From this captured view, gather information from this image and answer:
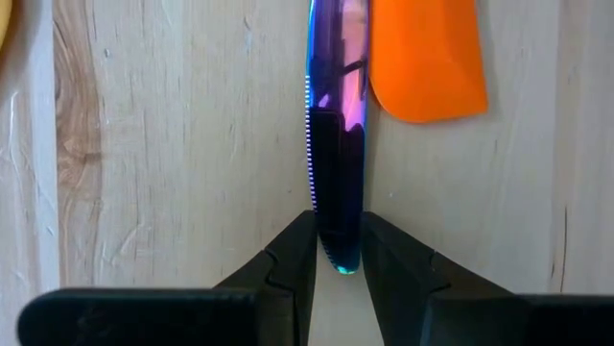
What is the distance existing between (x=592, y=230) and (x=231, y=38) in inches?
5.62

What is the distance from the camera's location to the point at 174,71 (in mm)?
103

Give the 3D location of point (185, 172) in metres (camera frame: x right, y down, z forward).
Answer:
(-0.042, -0.001, 0.105)

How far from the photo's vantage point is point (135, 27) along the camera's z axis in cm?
10.2

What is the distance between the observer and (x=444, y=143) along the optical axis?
0.349 feet

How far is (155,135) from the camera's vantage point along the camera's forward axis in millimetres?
104

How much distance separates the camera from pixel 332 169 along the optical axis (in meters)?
0.10

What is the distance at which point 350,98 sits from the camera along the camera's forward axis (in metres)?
0.10

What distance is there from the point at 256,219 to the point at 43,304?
0.07 m

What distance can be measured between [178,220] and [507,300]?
0.318 ft

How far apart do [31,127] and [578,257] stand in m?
0.20

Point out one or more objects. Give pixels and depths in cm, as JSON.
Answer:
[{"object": "purple knife", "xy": [336, 144], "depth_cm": 10.2}]

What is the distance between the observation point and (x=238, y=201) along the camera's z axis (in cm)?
10.6

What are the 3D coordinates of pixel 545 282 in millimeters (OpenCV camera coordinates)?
(85, 38, 111)

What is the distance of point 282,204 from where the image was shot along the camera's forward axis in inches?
4.19
